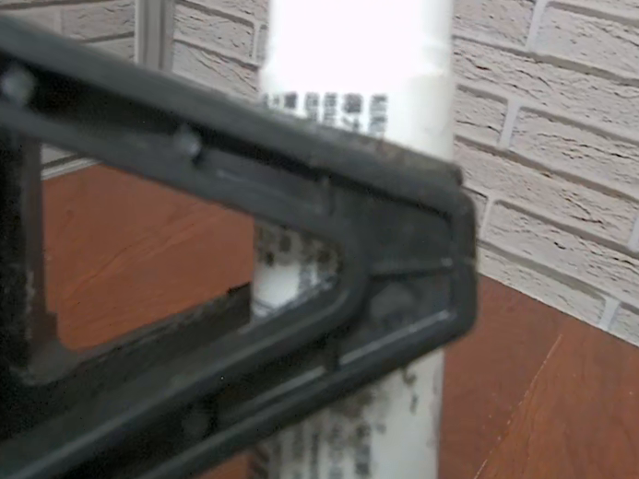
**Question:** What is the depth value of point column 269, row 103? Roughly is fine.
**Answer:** Approx. 73 mm.

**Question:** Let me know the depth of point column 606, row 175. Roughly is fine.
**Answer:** Approx. 556 mm.

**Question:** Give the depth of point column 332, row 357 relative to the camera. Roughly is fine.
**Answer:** Approx. 67 mm.

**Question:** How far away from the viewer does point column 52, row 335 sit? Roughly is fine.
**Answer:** Approx. 107 mm.

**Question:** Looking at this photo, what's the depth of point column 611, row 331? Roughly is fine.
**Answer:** Approx. 594 mm.

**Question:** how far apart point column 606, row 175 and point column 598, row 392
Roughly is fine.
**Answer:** Approx. 183 mm.

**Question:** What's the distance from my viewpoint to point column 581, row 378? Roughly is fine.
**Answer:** Approx. 507 mm.

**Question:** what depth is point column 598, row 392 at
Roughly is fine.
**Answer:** Approx. 495 mm.

